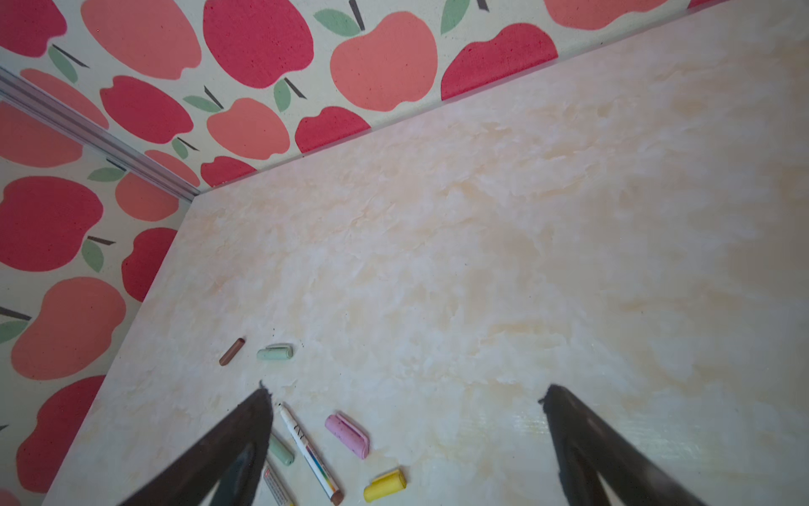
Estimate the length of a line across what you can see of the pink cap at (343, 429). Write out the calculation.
Actual size: about 5.9 cm
Opposite edges: (328, 416), (368, 451)
Apparent size = sqrt((368 - 328)^2 + (451 - 416)^2) = 53 px
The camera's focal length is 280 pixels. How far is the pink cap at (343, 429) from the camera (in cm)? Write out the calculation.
Depth = focal length * actual size / apparent size = 280 * 5.9 / 53 = 31.2 cm
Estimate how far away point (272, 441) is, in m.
0.333
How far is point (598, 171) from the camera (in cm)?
30.8
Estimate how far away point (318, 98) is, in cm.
53.1
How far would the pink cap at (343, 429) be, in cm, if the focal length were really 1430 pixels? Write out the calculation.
Depth = focal length * actual size / apparent size = 1430 * 5.9 / 53 = 159.2 cm
